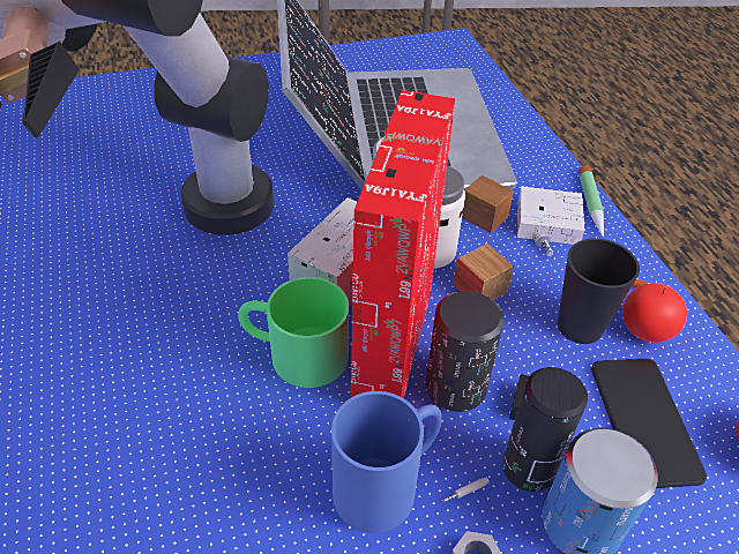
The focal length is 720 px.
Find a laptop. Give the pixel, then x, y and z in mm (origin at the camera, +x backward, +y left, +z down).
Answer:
[372,100], at (-1146, -5, -280)

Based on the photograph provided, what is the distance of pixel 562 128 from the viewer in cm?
241.3

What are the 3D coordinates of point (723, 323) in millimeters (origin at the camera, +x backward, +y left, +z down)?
(-1823, -895, 118)

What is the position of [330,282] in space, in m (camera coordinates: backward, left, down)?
(-0.766, 0.041, 0.006)

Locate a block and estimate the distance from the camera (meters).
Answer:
(486, 203), 0.925 meters

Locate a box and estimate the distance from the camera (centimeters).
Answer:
(550,215), 93.8 centimeters

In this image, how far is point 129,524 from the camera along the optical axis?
0.660m

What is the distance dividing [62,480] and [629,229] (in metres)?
0.745

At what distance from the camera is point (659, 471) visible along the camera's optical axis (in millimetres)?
703

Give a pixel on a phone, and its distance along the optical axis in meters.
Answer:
[649,418], 0.746 meters

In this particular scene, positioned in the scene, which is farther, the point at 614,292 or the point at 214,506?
the point at 614,292

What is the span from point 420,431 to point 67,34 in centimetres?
56.4

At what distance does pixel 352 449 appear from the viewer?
685mm

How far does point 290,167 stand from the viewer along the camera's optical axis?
1038mm

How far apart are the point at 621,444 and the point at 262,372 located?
1.232 feet

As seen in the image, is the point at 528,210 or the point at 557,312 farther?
the point at 528,210

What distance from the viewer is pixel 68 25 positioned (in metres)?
0.739

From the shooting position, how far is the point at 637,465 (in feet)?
1.944

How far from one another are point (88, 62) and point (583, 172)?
217.7 cm

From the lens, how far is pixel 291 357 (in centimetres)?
73.8

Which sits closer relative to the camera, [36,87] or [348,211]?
[36,87]
